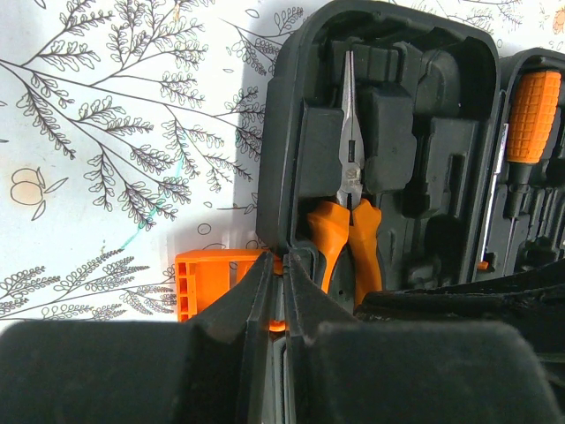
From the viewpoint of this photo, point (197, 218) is 158 millimetres away.
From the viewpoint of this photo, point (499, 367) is 32 millimetres away.
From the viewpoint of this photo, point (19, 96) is 116 millimetres away.
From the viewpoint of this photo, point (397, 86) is 179 millimetres away.
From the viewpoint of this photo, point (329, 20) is 136 millimetres away.
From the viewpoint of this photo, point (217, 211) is 162 millimetres away.
